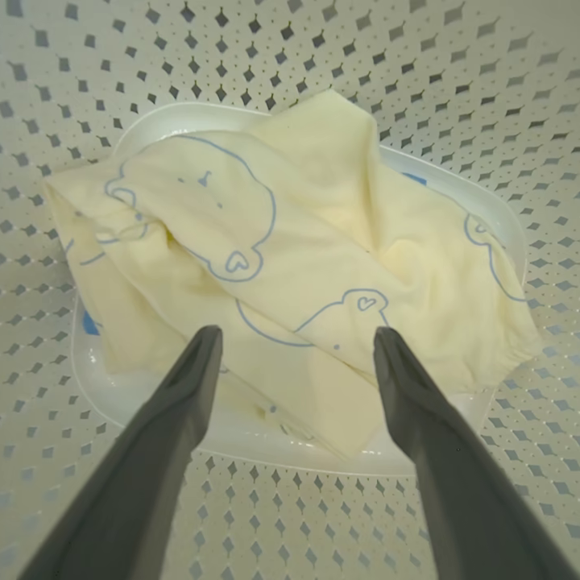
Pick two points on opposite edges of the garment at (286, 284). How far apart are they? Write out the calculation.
Real size ≈ 20.2 cm
Endpoints: (105, 351), (471, 216)
Size in the image = √((471 − 105)² + (351 − 216)²) = 390 px
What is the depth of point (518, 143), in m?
0.182
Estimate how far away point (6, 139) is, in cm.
13.0
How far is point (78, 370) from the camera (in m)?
0.211
